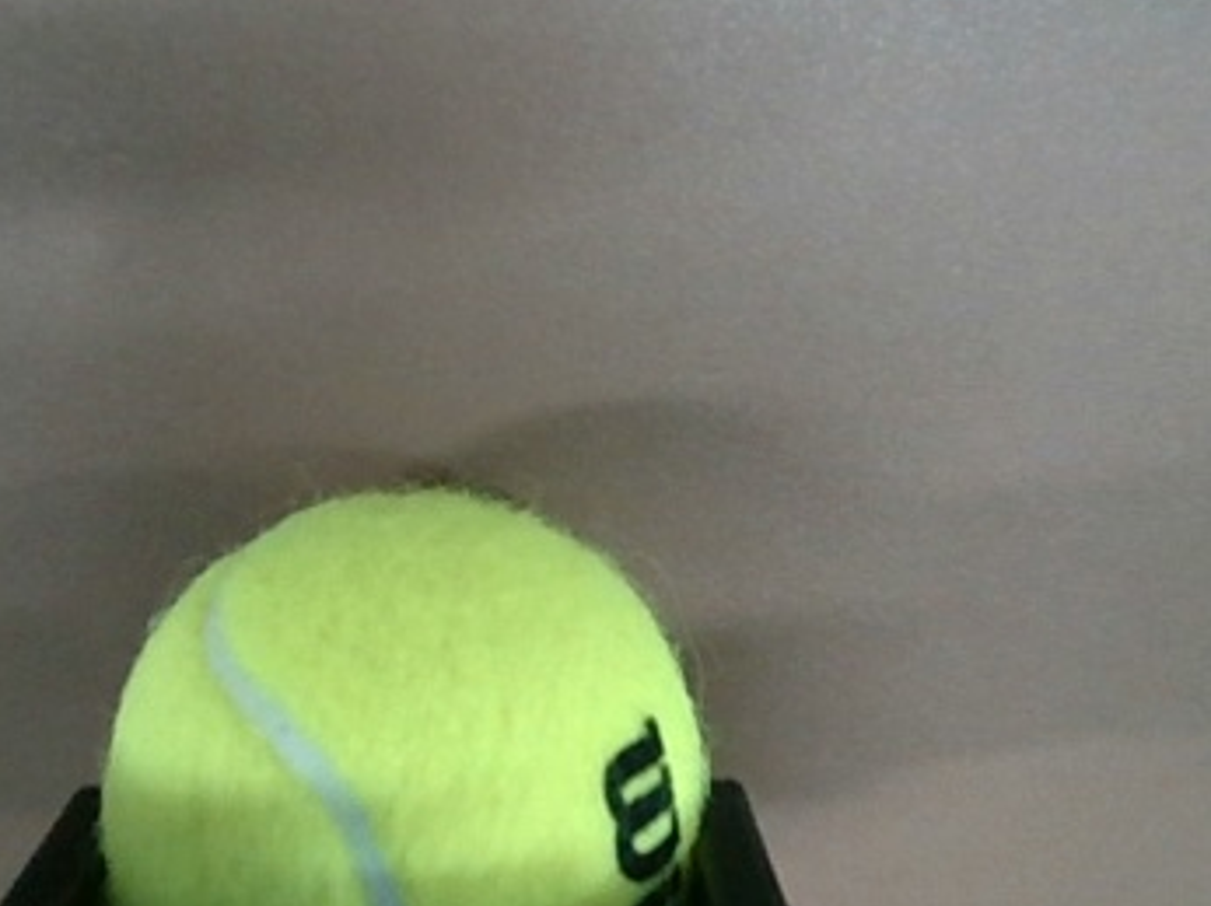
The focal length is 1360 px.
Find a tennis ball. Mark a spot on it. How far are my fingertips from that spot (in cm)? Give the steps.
Where the fingertips would meet: pixel (409, 844), depth ≈ 16.4 cm
Tennis ball: pixel (407, 781), depth ≈ 11.8 cm
Ahead = object depth − fingertip depth = 11.8 − 16.4 = -4.6 cm
Right of the fingertips ≈ 0.3 cm
Down from the fingertips ≈ -2.2 cm
Total distance = √(ahead² + right² + down²) = √((-4.6)² + 0.3² + (-2.2)²) = 5.1 cm
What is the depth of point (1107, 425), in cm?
17.3
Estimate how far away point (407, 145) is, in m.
0.162
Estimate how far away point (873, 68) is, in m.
0.160
